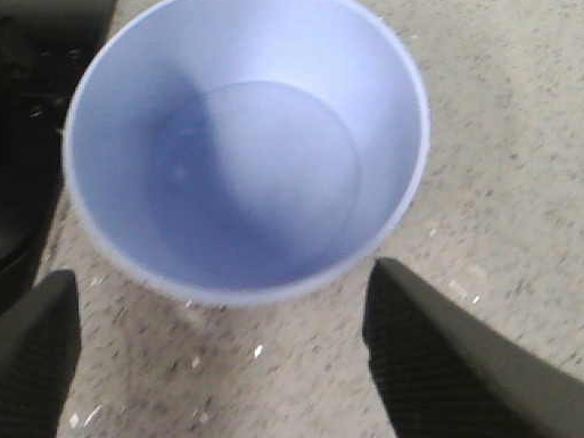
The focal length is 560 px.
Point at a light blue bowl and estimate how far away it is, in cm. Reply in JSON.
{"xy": [247, 137], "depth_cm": 29.0}
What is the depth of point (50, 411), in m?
0.096
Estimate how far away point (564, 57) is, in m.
0.301
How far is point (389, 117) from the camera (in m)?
0.249
